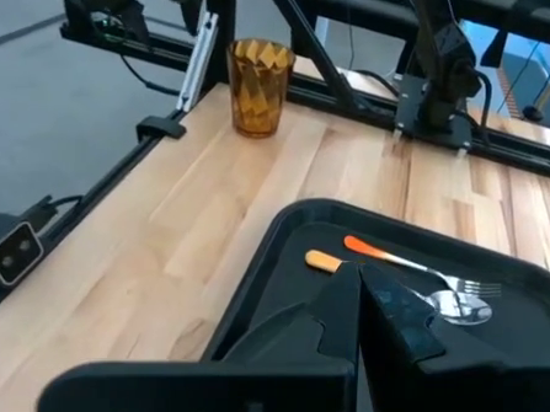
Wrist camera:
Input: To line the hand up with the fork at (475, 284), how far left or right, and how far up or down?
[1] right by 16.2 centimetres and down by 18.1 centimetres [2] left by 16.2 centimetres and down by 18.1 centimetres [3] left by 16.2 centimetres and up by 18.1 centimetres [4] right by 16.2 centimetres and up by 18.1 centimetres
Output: 1
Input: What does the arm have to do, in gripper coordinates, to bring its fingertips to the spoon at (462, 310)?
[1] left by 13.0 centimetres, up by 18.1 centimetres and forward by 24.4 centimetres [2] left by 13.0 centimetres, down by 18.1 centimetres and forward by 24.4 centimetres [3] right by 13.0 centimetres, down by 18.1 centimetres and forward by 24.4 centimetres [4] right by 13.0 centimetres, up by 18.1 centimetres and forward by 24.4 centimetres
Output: 3
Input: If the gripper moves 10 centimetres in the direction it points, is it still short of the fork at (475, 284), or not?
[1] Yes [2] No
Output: 1
